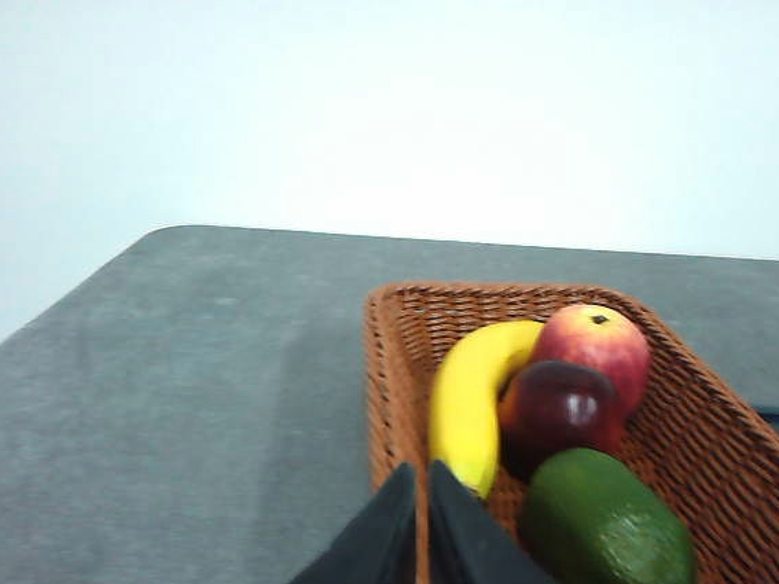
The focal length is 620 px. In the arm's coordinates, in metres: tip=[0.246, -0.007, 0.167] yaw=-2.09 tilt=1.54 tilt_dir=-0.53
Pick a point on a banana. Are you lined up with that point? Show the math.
Banana: pixel (470, 401)
Spot straight below the gripper: below the picture
Offset right in the picture ≈ 0.030 m
Offset up in the picture ≈ 0.188 m
Picture right, in the arm's axes = (cos(yaw), sin(yaw)) = (cos(-2.09), sin(-2.09)) = (-0.496, -0.868)
Picture up, in the arm's axes = (-sin(yaw), cos(yaw)) = (0.868, -0.496)
Move = offset right × picture right + offset up × picture up = 0.030 × (-0.496, -0.868) + 0.188 × (0.868, -0.496) = (0.148, -0.119) m
Target = tip + move = (0.246, -0.007) + (0.148, -0.119) = (0.394, -0.126) m
Length of the move = √(0.148² + (-0.119)²) = 0.190 m
Lined up (within 0.02 m)? 0.190 ≥ 0.02, so no
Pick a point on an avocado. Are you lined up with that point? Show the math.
Avocado: pixel (606, 529)
Spot straight below the gripper: below the picture
Offset right in the picture ≈ 0.076 m
Offset up in the picture ≈ 0.092 m
Picture right, in the arm's axes = (cos(yaw), sin(yaw)) = (cos(-2.09), sin(-2.09)) = (-0.496, -0.868)
Picture up, in the arm's axes = (-sin(yaw), cos(yaw)) = (0.868, -0.496)
Move = offset right × picture right + offset up × picture up = 0.076 × (-0.496, -0.868) + 0.092 × (0.868, -0.496) = (0.042, -0.112) m
Target = tip + move = (0.246, -0.007) + (0.042, -0.112) = (0.288, -0.119) m
Length of the move = √(0.042² + (-0.112)²) = 0.120 m
Lined up (within 0.02 m)? 0.120 ≥ 0.02, so no
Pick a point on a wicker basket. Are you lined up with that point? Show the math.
Wicker basket: pixel (742, 466)
Spot straight below the gripper: below the picture
Offset right in the picture ≈ 0.158 m
Offset up in the picture ≈ 0.149 m
Picture right, in the arm's axes = (cos(yaw), sin(yaw)) = (cos(-2.09), sin(-2.09)) = (-0.496, -0.868)
Picture up, in the arm's axes = (-sin(yaw), cos(yaw)) = (0.868, -0.496)
Move = offset right × picture right + offset up × picture up = 0.158 × (-0.496, -0.868) + 0.149 × (0.868, -0.496) = (0.051, -0.211) m
Target = tip + move = (0.246, -0.007) + (0.051, -0.211) = (0.297, -0.218) m
Length of the move = √(0.051² + (-0.211)²) = 0.217 m
Lined up (within 0.02 m)? 0.217 ≥ 0.02, so no
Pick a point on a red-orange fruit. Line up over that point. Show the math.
Red-orange fruit: pixel (599, 346)
Spot straight below the gripper: below the picture
Offset right in the picture ≈ 0.103 m
Offset up in the picture ≈ 0.217 m
Picture right, in the arm's axes = (cos(yaw), sin(yaw)) = (cos(-2.09), sin(-2.09)) = (-0.496, -0.868)
Picture up, in the arm's axes = (-sin(yaw), cos(yaw)) = (0.868, -0.496)
Move = offset right × picture right + offset up × picture up = 0.103 × (-0.496, -0.868) + 0.217 × (0.868, -0.496) = (0.137, -0.197) m
Target = tip + move = (0.246, -0.007) + (0.137, -0.197) = (0.383, -0.204) m
Length of the move = √(0.137² + (-0.197)²) = 0.240 m
Lined up already (within 0.02 m)? 0.240 ≥ 0.02, so no
